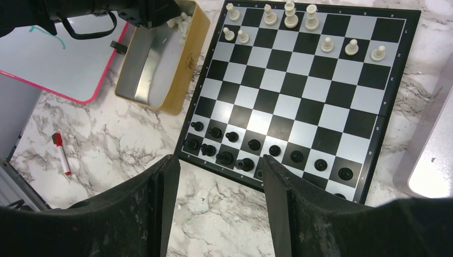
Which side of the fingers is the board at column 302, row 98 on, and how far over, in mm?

right by 110 mm

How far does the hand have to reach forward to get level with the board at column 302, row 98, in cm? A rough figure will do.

16 cm

